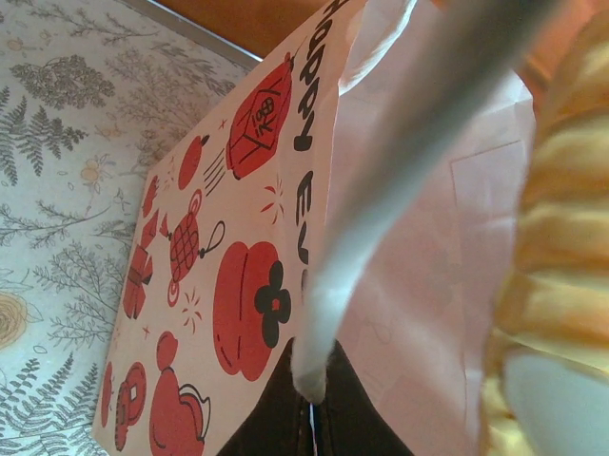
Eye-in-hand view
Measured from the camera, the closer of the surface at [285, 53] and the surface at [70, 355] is the surface at [285, 53].
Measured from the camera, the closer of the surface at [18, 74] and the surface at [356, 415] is the surface at [356, 415].
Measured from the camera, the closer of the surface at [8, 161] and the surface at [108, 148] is the surface at [8, 161].
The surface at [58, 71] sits 12.6 in from the camera.
